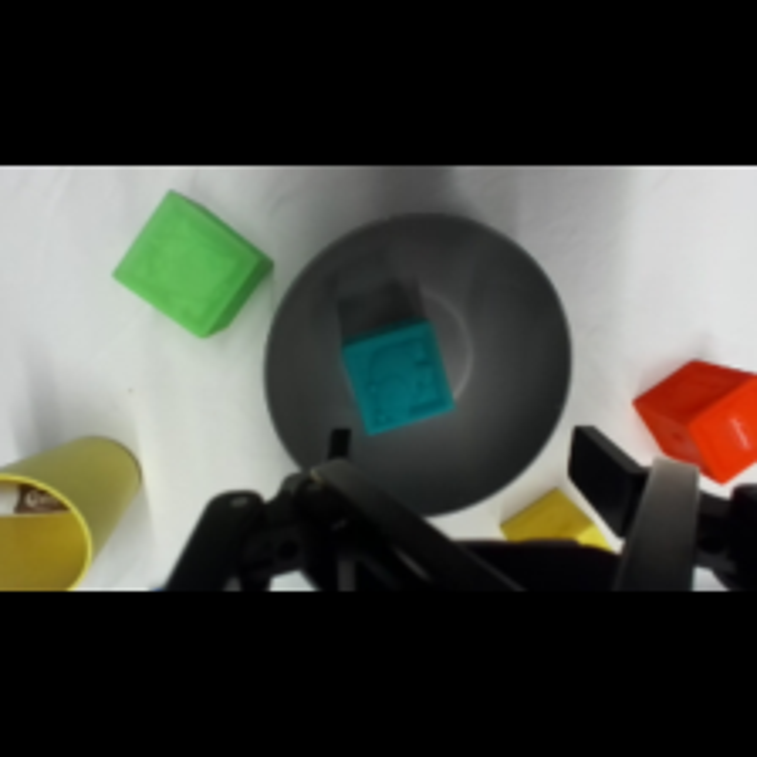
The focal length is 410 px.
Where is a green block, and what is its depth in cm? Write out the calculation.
Location: (187, 265)
Opposite edges: (163, 312), (225, 223)
Size in pixels = sqrt((225 - 163)**2 + (312 - 223)**2) = 108 px
True size ~ 5.7 cm
Depth = focal length * true size / size in pixels = 410 * 5.7 / 108 = 21.6 cm
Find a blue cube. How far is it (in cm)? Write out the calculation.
Location: (397, 376)
Opposite edges: (384, 331), (413, 421)
Size in pixels = sqrt((413 - 384)**2 + (421 - 331)**2) = 95 px
True size ~ 5.8 cm
Depth = focal length * true size / size in pixels = 410 * 5.8 / 95 = 25.0 cm
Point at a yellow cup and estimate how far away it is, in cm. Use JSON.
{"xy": [96, 478], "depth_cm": 24.2}
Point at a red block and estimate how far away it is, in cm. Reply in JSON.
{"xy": [704, 417], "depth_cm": 26.7}
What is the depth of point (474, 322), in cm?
28.4
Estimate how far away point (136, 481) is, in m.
0.29
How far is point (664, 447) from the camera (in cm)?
31.8
